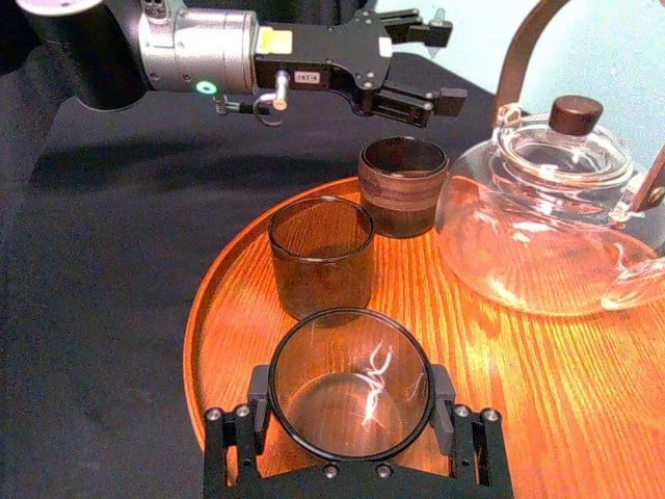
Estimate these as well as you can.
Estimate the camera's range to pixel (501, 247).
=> about 25.3 cm
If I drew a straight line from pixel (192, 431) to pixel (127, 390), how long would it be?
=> about 5.3 cm
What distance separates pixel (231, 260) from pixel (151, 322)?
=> about 7.3 cm
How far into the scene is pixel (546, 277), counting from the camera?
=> about 24.4 cm
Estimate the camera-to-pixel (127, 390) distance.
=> about 24.1 cm
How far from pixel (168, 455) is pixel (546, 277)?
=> about 23.4 cm
